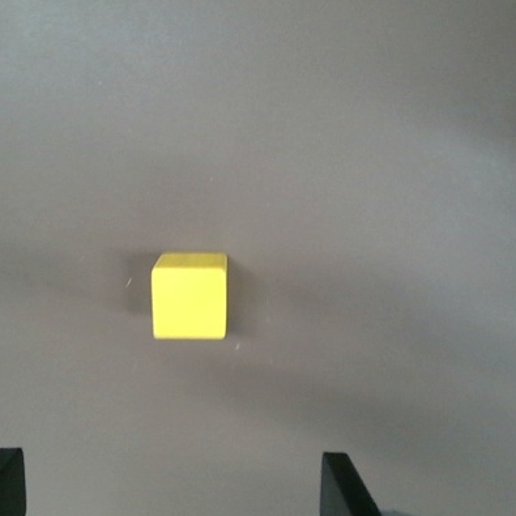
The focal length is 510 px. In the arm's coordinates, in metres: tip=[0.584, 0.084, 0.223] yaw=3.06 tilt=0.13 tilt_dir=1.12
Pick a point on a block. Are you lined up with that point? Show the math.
Block: pixel (188, 281)
Spot straight below the gripper: (204, 307)
Error right in the picture ~ -0.011 m
Error up in the picture ~ 0.018 m
Picture right, in the arm's axes = (cos(yaw), sin(yaw)) = (cos(3.06), sin(3.06)) = (-0.997, 0.082)
Picture up, in the arm's axes = (-sin(yaw), cos(yaw)) = (-0.082, -0.997)
Move = error right * picture right + error up * picture up = -0.011 * (-0.997, 0.082) + 0.018 * (-0.082, -0.997) = (0.009, -0.019) m
New position = tip + move = (0.584, 0.084) + (0.009, -0.019) = (0.593, 0.065) m
Distance to move = sqrt(0.009**2 + (-0.019)**2) = 0.021 m
Lined up (within 0.02 m)? 0.021 >= 0.02, so no
